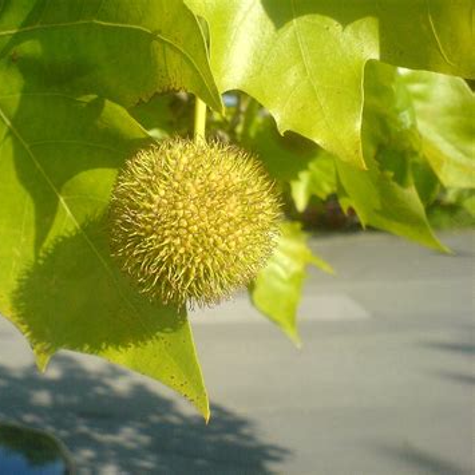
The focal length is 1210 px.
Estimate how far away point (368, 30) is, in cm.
20.7
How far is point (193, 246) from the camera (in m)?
0.22
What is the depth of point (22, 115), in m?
0.23
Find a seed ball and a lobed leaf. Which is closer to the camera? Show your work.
Seed ball: at (193, 221), depth ~ 21.7 cm
Lobed leaf: at (285, 280), depth ~ 31.1 cm
Depths: 21.7 < 31.1
Closer: seed ball
